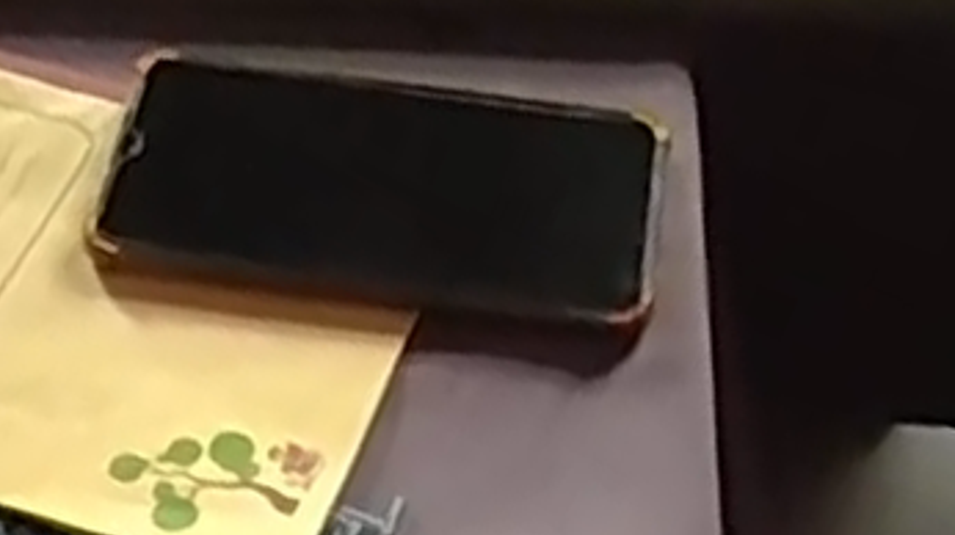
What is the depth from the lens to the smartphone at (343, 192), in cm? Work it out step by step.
Edges: (109, 158), (656, 226)
Actual span parallel to the image plane ≈ 15.1 cm
Span in pixels = sqrt((656 - 109)^2 + (226 - 158)^2) = 551 px
Focal length ≈ 1730 px
Depth = focal length * actual span / span in pixels = 1730 * 15.1 / 551 = 47.4 cm
